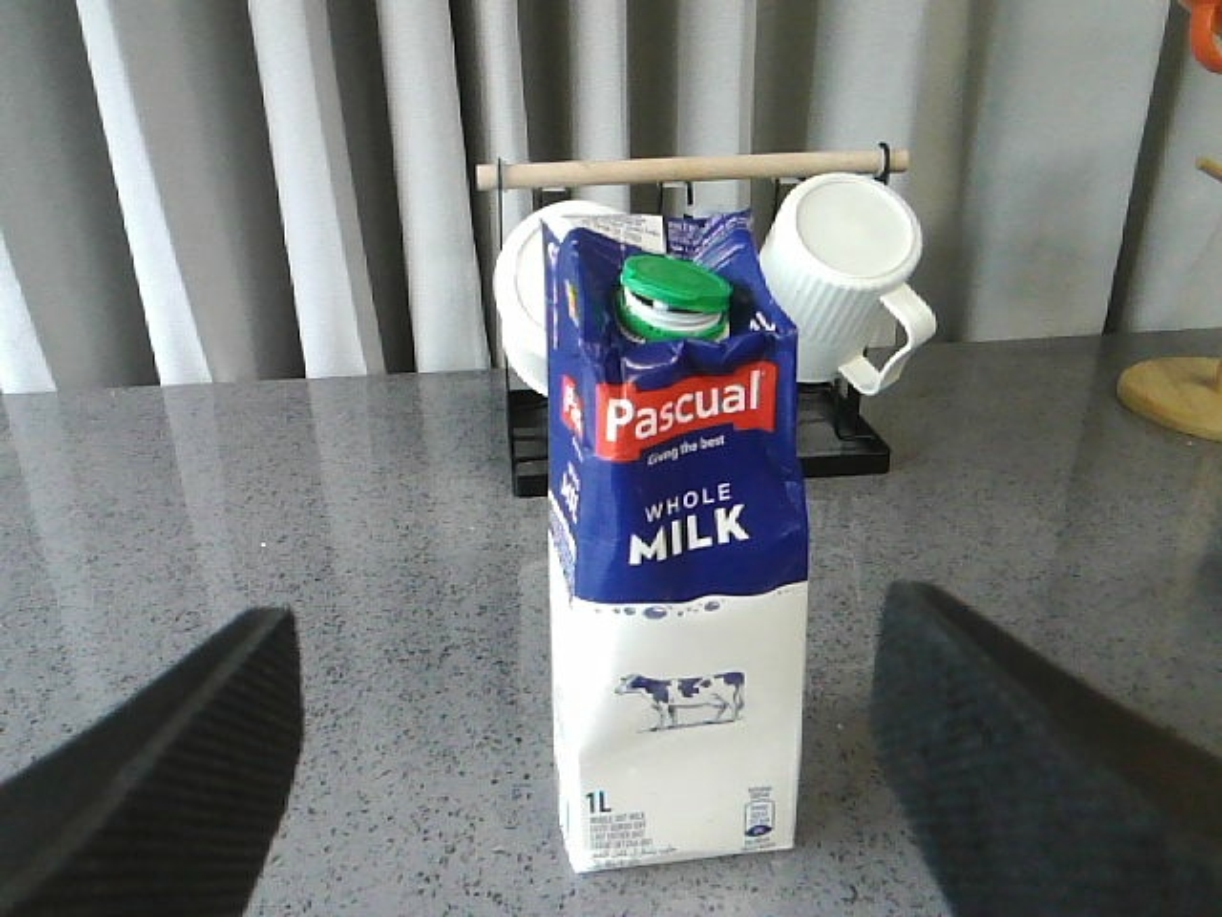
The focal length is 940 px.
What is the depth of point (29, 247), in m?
0.66
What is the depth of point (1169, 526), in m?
0.50
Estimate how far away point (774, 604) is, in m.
0.27
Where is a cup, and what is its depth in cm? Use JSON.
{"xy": [842, 247], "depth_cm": 48.1}
